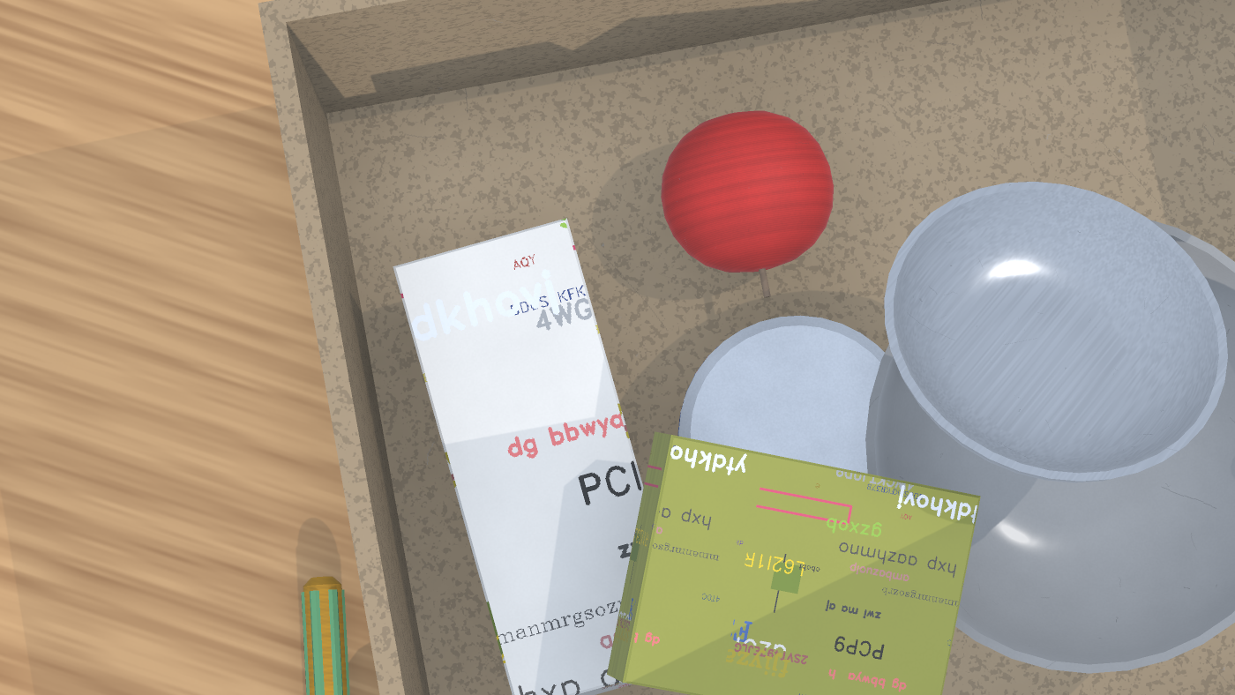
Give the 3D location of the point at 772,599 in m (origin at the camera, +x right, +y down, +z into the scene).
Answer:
(0.050, 0.082, 1.197)

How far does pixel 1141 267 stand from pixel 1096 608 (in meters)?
0.12

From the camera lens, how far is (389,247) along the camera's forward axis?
1.34m

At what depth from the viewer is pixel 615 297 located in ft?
4.40

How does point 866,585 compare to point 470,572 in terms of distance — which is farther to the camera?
point 470,572

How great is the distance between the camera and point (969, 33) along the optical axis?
135.2cm

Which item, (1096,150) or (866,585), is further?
(1096,150)

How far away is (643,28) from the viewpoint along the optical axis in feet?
4.27

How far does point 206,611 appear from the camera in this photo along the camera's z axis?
133.1cm

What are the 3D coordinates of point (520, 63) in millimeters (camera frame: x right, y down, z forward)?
(-35, -102, 1322)

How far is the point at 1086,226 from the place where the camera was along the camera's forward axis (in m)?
1.23

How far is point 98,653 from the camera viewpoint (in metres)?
1.33

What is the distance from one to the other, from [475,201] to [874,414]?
193mm

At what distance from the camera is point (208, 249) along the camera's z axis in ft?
4.42

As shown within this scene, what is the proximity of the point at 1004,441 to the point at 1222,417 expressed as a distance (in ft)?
0.38

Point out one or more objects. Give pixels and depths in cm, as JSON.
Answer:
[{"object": "bowl", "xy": [1055, 332], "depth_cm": 122.4}]

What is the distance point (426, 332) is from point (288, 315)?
11.1 cm
